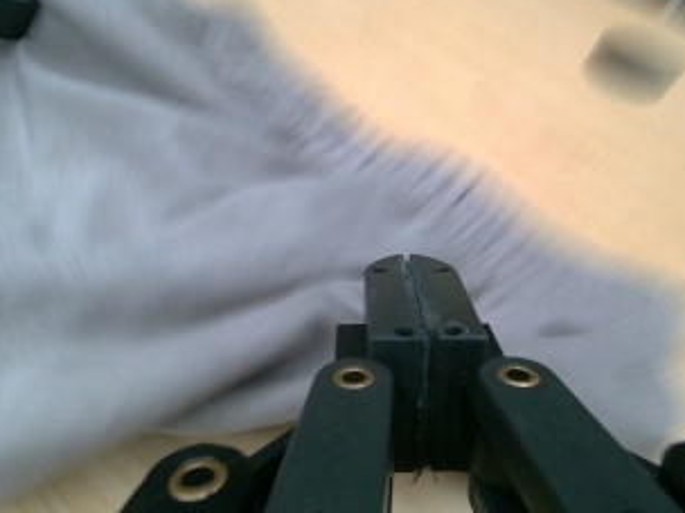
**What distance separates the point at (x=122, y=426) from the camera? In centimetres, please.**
The camera is 13.6 centimetres from the point at (x=122, y=426).

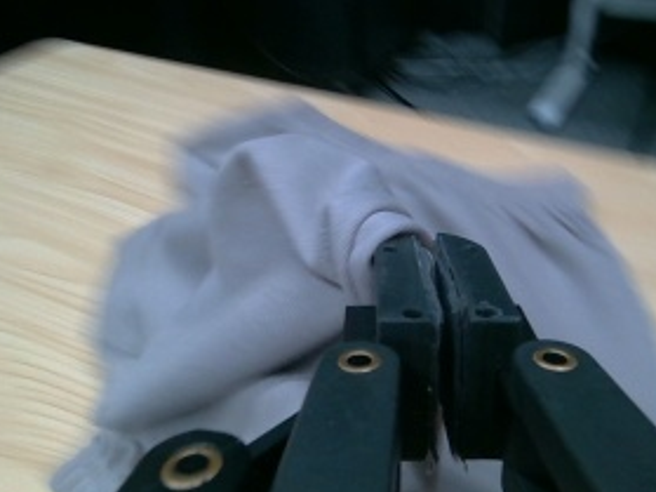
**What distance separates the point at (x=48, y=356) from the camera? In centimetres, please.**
The camera is 27.8 centimetres from the point at (x=48, y=356).

